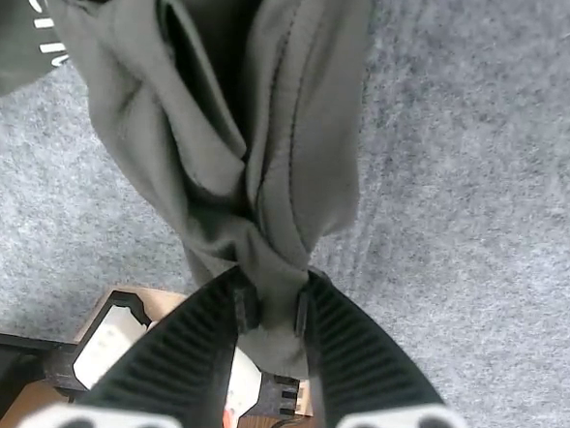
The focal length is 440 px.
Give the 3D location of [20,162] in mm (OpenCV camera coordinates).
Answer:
(-121, -24, 205)

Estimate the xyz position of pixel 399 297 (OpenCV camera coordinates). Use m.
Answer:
(0.057, 0.042, 0.218)

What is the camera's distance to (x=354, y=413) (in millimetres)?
81

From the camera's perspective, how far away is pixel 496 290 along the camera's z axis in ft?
0.686

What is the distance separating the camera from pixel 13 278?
0.808 feet

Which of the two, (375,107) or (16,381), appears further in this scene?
(16,381)

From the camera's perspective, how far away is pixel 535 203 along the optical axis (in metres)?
0.183

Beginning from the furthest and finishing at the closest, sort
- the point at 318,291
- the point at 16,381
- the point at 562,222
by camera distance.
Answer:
the point at 16,381 → the point at 562,222 → the point at 318,291

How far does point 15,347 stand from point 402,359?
0.867 ft

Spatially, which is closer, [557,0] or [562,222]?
[557,0]

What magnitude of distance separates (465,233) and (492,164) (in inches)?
1.37

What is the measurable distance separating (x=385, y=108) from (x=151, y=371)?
0.127m

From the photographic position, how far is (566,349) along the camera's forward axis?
0.224 metres

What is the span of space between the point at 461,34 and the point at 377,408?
131 mm

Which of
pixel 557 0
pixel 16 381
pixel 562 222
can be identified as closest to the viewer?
pixel 557 0

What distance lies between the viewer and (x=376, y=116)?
172 mm

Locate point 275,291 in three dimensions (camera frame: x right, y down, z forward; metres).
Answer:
(-0.003, 0.023, 0.128)

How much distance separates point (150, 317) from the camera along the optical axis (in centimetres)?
25.1

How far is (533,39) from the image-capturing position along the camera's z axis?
0.494 ft

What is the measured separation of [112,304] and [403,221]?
0.532 feet

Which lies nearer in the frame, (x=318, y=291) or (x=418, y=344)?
(x=318, y=291)

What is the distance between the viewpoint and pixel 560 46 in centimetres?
15.1

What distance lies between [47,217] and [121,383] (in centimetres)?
16.3
